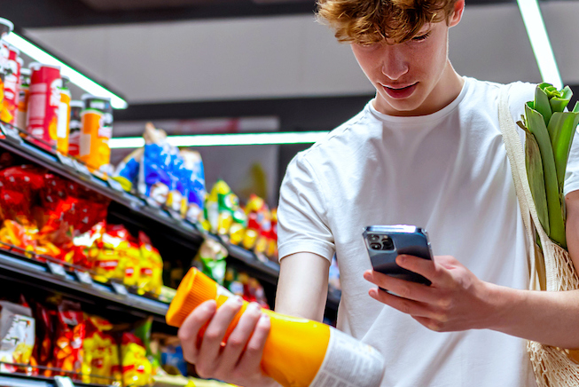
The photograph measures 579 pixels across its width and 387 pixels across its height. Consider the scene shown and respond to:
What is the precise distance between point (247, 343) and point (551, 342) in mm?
424

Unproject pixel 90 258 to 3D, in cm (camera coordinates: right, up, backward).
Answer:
(-74, -24, -379)

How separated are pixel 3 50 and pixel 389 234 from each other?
2591mm

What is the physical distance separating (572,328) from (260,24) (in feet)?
28.5

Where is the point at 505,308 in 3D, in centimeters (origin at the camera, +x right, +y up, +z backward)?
(27, -14, -124)

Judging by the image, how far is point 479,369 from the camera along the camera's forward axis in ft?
4.77

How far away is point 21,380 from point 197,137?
498 centimetres

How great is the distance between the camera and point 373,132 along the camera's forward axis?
5.29 feet

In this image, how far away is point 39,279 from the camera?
339 cm

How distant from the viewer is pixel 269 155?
9.75 meters

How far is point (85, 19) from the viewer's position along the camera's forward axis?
9.99 meters

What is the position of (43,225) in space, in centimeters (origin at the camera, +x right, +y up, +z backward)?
(-85, -11, -355)

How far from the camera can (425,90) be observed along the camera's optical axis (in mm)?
1482

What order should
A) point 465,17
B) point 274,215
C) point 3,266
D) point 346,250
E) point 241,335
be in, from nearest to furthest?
point 241,335
point 346,250
point 3,266
point 274,215
point 465,17

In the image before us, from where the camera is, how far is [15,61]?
3.46 m

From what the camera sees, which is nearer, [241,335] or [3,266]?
[241,335]

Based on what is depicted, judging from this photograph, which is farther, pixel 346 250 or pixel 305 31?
pixel 305 31

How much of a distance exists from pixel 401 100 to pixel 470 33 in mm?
8074

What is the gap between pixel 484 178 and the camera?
1540 millimetres

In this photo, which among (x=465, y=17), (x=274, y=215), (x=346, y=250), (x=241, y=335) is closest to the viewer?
(x=241, y=335)

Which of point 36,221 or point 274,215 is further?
point 274,215

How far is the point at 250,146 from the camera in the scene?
9.88 meters

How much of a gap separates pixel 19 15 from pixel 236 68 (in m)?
2.18
